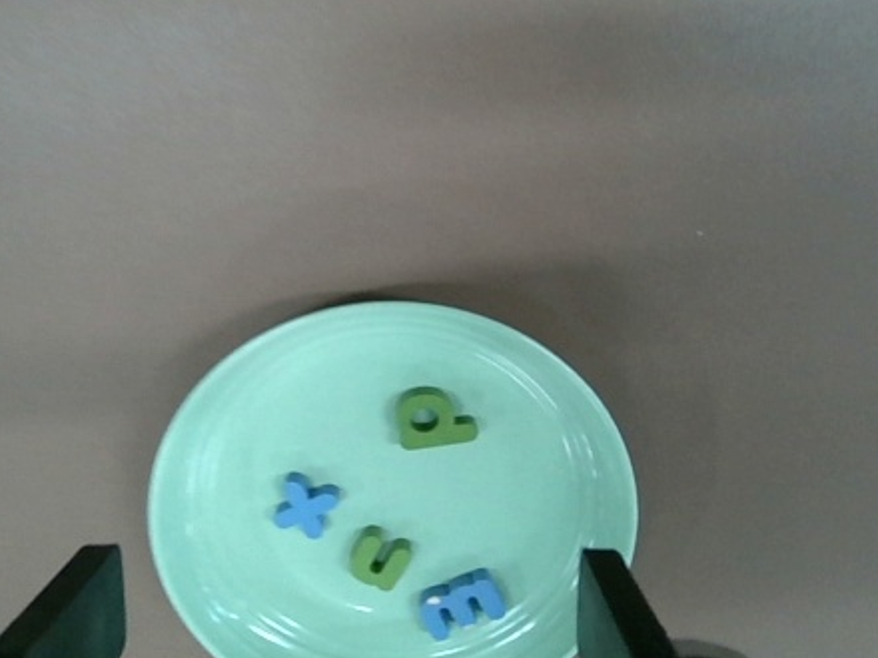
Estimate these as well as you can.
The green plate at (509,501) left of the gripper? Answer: no
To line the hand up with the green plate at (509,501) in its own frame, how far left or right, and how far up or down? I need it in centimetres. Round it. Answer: Shift 6 cm right and 4 cm down.
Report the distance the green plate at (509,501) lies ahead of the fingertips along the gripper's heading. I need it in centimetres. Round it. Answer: 17 cm ahead.
